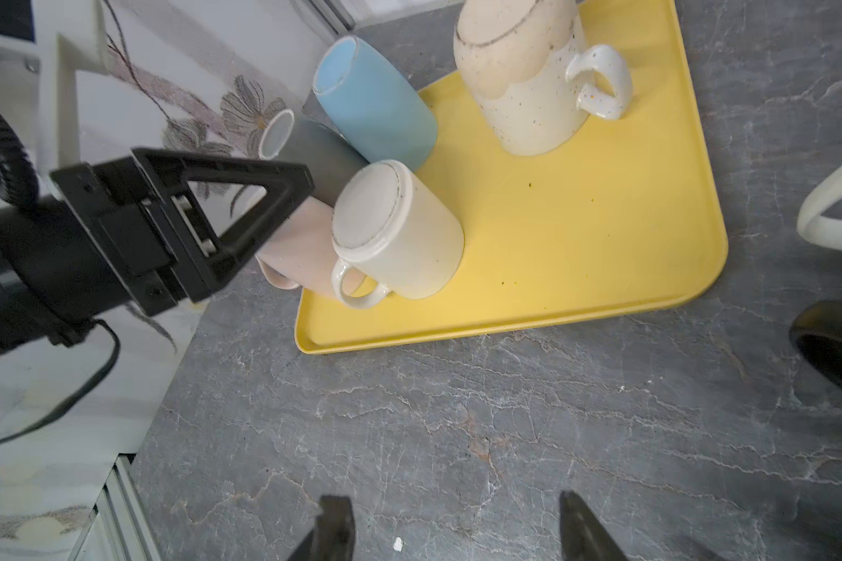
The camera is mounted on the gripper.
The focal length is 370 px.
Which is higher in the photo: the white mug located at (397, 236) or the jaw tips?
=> the white mug located at (397, 236)
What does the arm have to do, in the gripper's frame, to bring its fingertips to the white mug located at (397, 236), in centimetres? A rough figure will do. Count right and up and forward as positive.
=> (-4, 1, 19)
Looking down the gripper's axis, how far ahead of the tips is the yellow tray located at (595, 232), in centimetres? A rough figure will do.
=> 20
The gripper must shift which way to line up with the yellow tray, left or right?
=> right
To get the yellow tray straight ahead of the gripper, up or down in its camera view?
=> up
